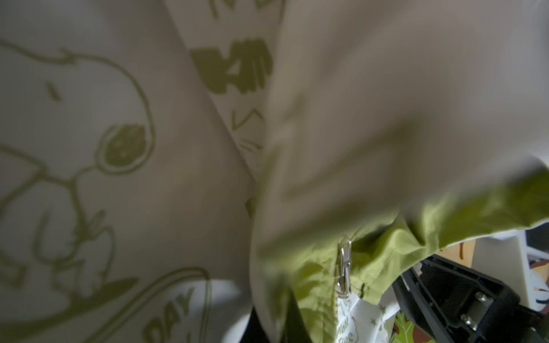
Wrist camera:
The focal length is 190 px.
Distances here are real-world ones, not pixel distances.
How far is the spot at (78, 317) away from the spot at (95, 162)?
approximately 3.9 centimetres

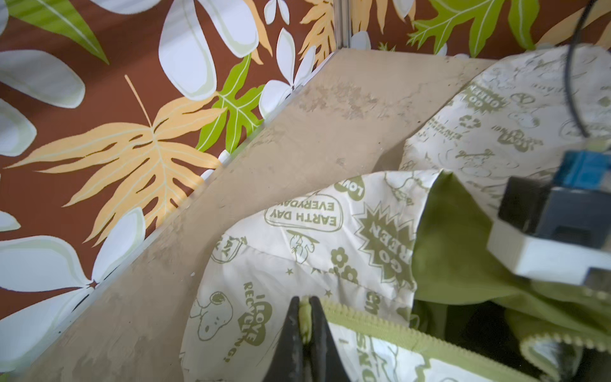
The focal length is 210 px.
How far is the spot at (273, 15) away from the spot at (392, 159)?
approximately 34.4 centimetres

